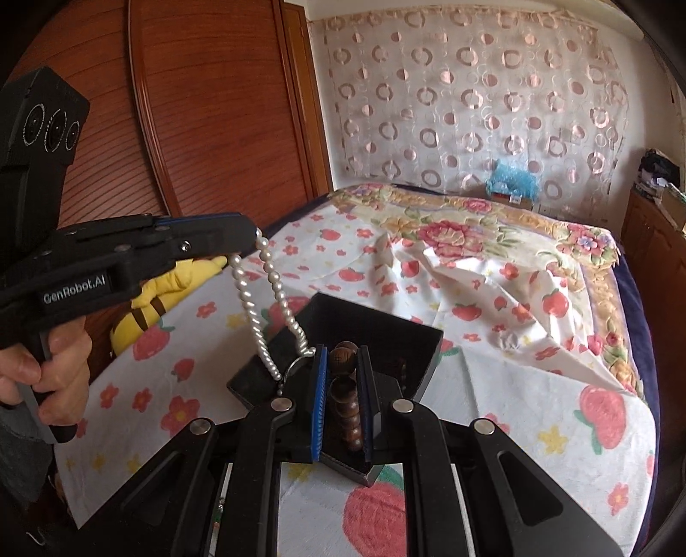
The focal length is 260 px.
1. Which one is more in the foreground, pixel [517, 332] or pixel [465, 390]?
Pixel [465, 390].
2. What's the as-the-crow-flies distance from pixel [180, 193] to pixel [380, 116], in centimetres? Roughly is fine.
160cm.
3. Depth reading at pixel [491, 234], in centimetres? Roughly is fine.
91cm.
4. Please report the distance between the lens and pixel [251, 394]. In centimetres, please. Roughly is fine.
20cm.
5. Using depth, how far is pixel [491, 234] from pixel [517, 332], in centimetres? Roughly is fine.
57cm.
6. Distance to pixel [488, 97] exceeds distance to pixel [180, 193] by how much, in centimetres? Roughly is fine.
47cm.
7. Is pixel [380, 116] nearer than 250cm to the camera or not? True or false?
True.
